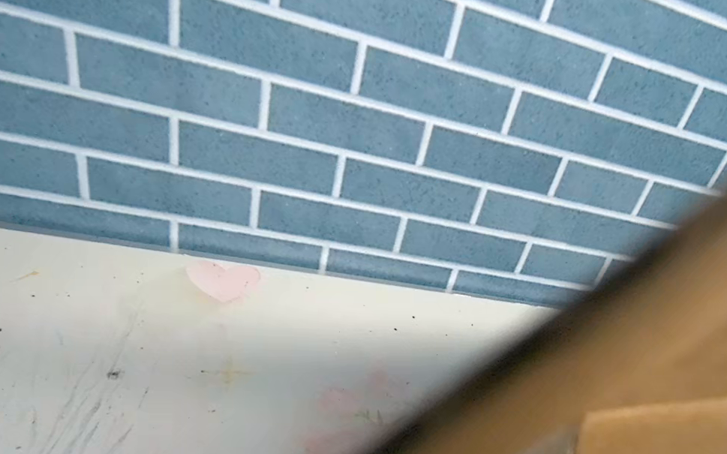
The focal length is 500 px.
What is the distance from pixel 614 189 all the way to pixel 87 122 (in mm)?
437

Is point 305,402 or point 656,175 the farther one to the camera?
point 656,175

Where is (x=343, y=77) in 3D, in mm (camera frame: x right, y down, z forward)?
(-13, -102, 403)

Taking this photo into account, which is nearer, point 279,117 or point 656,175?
point 279,117

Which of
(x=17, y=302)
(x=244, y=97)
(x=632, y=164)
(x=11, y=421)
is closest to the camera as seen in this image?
(x=11, y=421)

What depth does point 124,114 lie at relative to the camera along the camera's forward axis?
1.360 ft

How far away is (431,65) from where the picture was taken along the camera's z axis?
0.399m

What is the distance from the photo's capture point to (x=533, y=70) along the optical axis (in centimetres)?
40.1

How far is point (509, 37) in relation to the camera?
0.390m

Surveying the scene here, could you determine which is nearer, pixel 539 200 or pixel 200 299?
pixel 200 299

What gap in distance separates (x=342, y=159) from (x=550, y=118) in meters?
0.178

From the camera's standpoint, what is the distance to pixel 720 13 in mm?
383

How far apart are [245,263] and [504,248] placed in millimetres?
237

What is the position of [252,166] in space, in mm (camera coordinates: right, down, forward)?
(-86, -42, 435)

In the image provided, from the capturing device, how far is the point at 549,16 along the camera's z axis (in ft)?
1.255

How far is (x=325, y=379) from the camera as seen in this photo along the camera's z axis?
1.113 feet

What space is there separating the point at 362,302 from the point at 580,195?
0.225m

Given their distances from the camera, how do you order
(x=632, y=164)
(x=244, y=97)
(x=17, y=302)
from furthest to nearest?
(x=632, y=164) > (x=244, y=97) > (x=17, y=302)

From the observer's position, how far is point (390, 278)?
19.28 inches

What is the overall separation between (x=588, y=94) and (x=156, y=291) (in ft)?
1.193

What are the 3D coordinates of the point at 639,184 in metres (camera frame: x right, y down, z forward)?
(0.262, -0.037, 0.451)

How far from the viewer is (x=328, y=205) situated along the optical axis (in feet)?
1.486

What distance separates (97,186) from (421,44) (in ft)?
0.894
